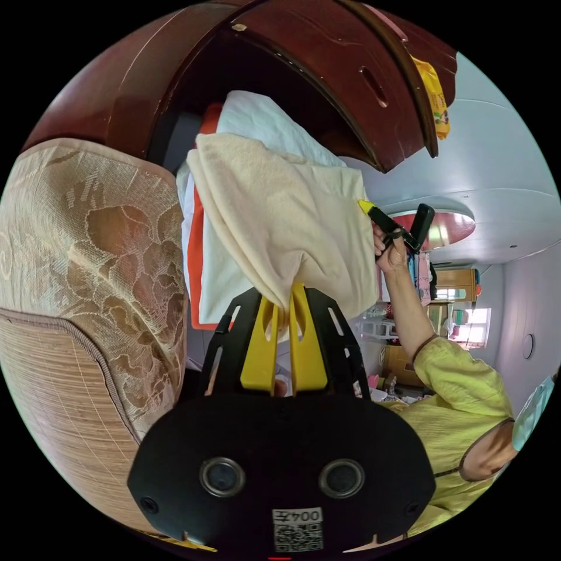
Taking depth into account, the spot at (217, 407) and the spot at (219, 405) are 0.1 centimetres apart.
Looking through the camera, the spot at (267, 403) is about 4.9 centimetres away.
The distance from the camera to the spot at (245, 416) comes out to 4.4 centimetres.
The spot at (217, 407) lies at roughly 4.6 centimetres from the camera.
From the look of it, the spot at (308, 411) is 4.6 centimetres from the camera.
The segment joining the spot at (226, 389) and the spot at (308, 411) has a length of 3.4 centimetres.
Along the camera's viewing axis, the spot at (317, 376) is 6.4 centimetres out.
